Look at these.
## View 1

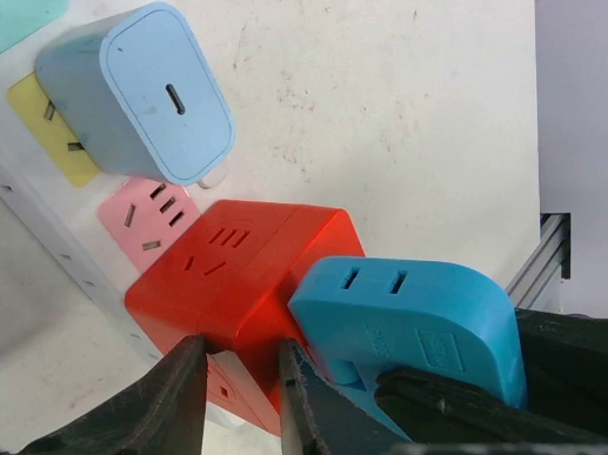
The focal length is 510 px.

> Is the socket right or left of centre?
Left.
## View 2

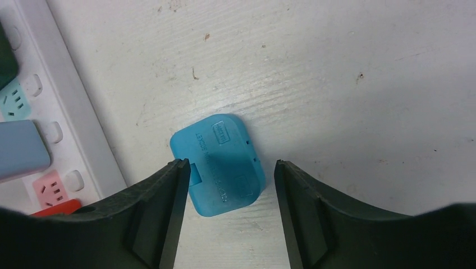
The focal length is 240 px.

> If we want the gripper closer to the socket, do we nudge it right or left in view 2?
Left.
